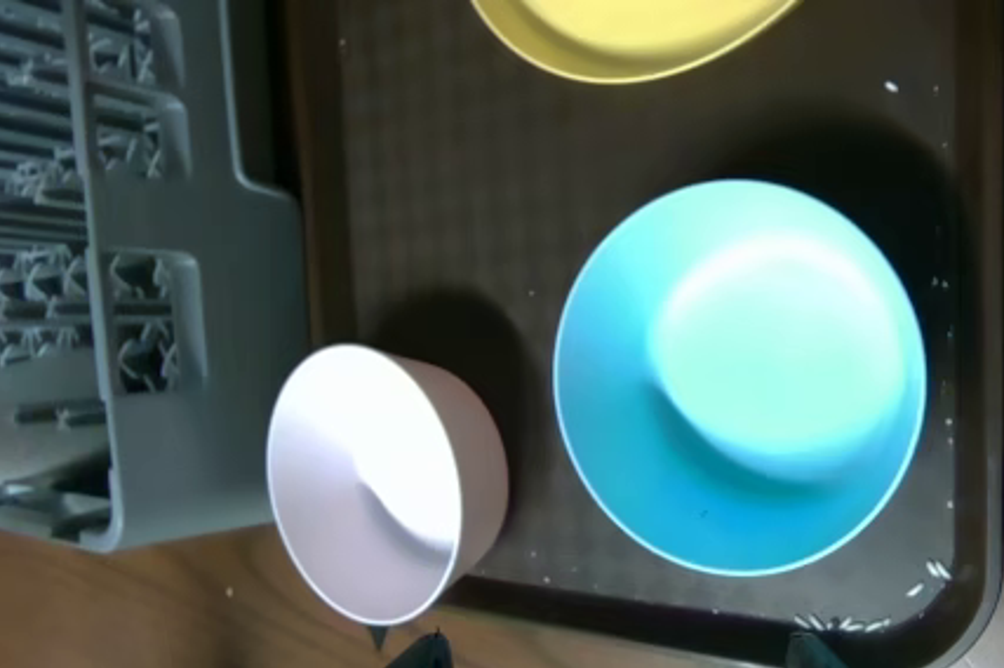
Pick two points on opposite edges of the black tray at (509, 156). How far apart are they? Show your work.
Physical size ~ 21.4 cm
Edge pixels: (673, 78), (673, 645)
Size in pixels = 645 - 78 = 567 px
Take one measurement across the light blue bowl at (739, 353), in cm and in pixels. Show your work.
Physical size ~ 12.3 cm
Edge pixels: (740, 182), (740, 575)
Size in pixels = 575 - 182 = 393 px
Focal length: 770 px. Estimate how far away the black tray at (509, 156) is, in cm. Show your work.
Depth = focal length * physical size / size in pixels = 770 * 21.4 / 567 = 29.1 cm
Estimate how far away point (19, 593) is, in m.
0.623
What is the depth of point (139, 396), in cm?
33.3
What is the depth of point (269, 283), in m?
0.381
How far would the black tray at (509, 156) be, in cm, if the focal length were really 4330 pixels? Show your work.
Depth = focal length * physical size / size in pixels = 4330 * 21.4 / 567 = 163.4 cm
